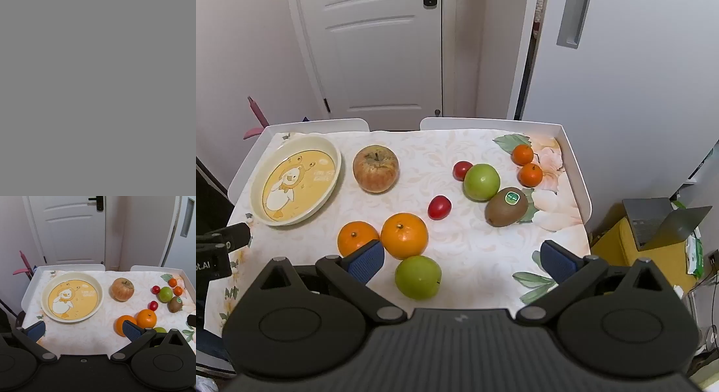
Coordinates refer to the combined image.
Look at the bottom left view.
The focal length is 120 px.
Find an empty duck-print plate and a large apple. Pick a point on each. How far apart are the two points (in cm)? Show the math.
Empty duck-print plate: pixel (47, 286), depth ≈ 39.6 cm
Large apple: pixel (123, 289), depth ≈ 33.2 cm
Difference across the image ≈ 23.9 cm
Depth difference = 39.6 - 33.2 = 6.4 cm
Distance = √(difference across the image² + depth difference²) = √(23.9² + 6.4²) = 24.7 cm
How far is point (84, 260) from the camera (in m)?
1.464
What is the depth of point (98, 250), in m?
1.337
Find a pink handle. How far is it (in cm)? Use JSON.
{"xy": [25, 261], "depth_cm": 55.5}
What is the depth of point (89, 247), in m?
1.309
